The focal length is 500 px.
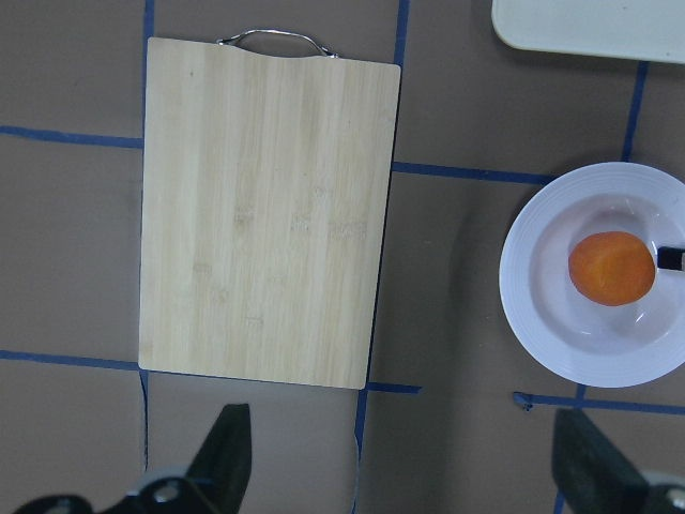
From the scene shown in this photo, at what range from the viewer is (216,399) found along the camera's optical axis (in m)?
0.548

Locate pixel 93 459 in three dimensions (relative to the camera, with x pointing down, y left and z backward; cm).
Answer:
(22.7, 28.5, -56.1)

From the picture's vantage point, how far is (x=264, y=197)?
49.5 centimetres

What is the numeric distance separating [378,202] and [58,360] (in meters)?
0.385

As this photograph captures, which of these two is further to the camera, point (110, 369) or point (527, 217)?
point (110, 369)

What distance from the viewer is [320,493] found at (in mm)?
572

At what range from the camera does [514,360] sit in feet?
1.795

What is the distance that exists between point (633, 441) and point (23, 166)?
0.725 m

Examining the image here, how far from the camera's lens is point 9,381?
0.542m

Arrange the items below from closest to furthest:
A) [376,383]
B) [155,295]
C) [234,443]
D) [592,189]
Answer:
[234,443]
[592,189]
[155,295]
[376,383]

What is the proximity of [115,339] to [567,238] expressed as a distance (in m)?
0.488

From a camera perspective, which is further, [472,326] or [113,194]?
[472,326]

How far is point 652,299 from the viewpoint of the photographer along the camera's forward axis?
1.728 feet

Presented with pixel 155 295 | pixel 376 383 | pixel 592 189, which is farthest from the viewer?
pixel 376 383

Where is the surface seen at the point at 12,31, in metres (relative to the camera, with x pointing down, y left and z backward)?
(-0.219, 0.321, -0.475)

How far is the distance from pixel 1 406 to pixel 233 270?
310mm

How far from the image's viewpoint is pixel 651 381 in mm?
556

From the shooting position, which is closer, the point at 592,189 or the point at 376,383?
the point at 592,189

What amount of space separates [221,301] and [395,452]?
260mm

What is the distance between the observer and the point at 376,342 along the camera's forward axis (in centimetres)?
54.0

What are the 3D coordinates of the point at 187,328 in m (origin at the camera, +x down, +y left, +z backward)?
(0.072, 0.165, -0.519)

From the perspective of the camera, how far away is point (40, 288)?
52.2cm

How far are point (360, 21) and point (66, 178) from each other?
1.086ft
